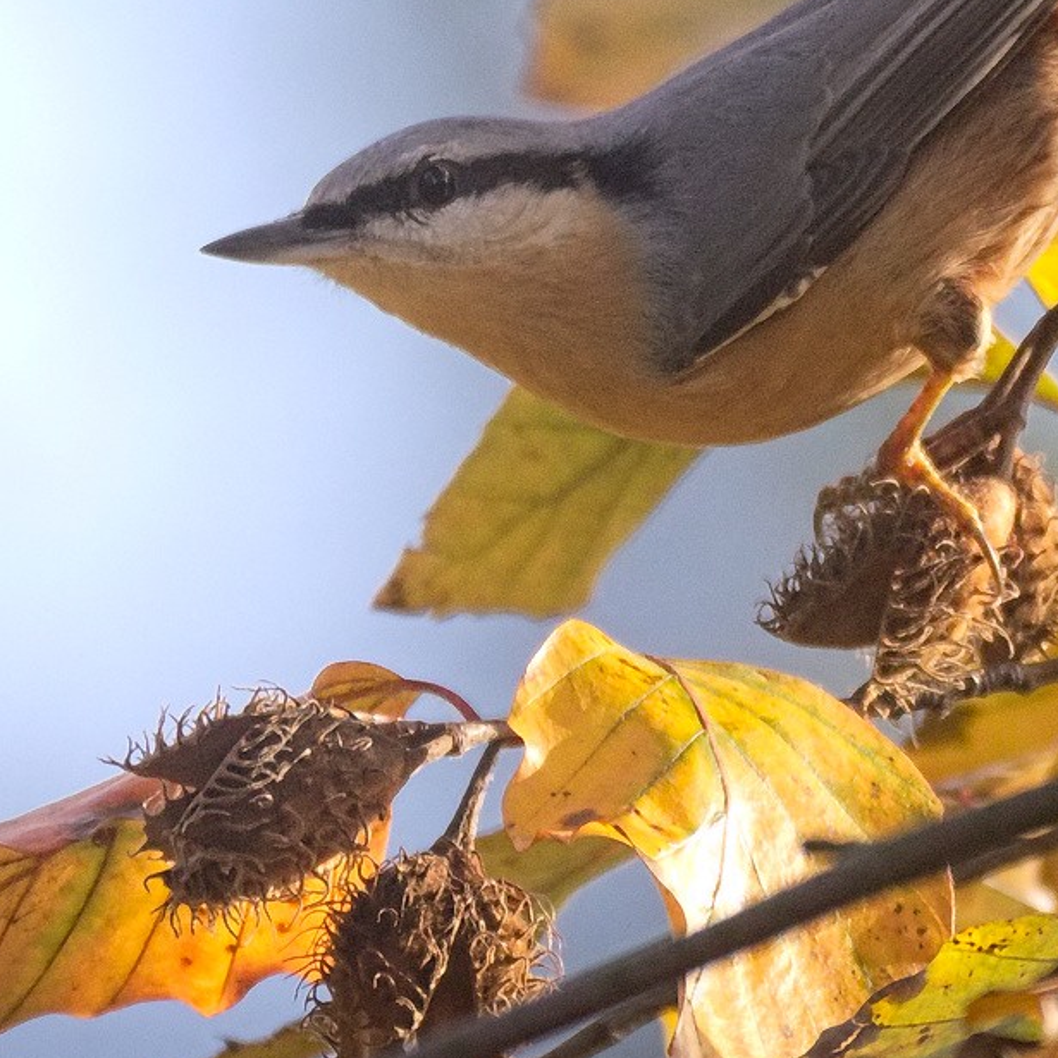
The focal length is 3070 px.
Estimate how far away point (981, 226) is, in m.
0.319
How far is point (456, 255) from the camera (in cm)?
33.1
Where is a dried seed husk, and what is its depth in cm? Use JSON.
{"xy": [272, 793], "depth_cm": 24.2}
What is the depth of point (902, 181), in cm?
32.0
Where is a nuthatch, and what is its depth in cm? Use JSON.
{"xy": [783, 172], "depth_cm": 32.5}
